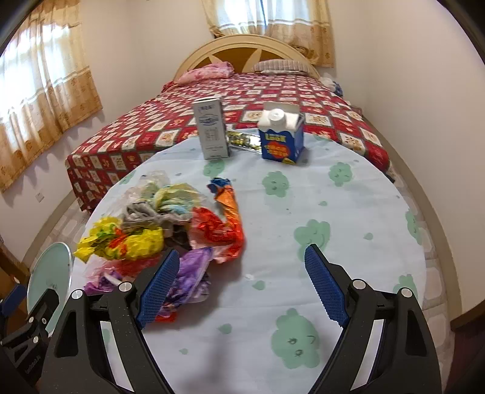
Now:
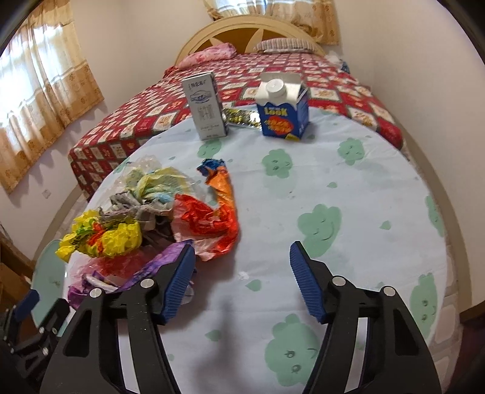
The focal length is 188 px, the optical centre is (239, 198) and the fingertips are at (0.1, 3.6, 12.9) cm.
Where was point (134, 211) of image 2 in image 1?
[158, 219]
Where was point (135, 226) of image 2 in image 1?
[159, 232]
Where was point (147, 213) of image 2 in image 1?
[167, 222]
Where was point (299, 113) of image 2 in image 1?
[296, 140]
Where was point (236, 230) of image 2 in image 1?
[242, 239]
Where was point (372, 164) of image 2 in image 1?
[358, 185]
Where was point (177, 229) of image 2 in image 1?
[193, 237]
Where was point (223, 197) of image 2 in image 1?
[230, 212]
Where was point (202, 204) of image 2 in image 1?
[216, 216]
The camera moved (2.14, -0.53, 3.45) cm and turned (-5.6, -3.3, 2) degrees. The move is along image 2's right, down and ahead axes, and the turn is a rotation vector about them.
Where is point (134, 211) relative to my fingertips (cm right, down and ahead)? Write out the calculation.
Match in image 1: (158, 219)
Lens distortion: too large to triangulate
Depth by eye: about 14.4 cm
Right of the camera: about -9.1 cm
Down from the camera: about 1.1 cm
From the fingertips = (right, down, depth) - fingertips = (-9.1, 1.1, 14.4) - (0.1, 3.6, 12.9) = (-9.2, -2.5, 1.5) cm
Between the fingers? no
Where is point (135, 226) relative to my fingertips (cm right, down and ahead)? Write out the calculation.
Match in image 1: (159, 232)
Lens distortion: too large to triangulate
Depth by eye: about 13.9 cm
Right of the camera: about -8.7 cm
Down from the camera: about 2.3 cm
From the fingertips = (right, down, depth) - fingertips = (-8.7, 2.3, 13.9) - (0.1, 3.6, 12.9) = (-8.8, -1.3, 1.0) cm
Between the fingers? no
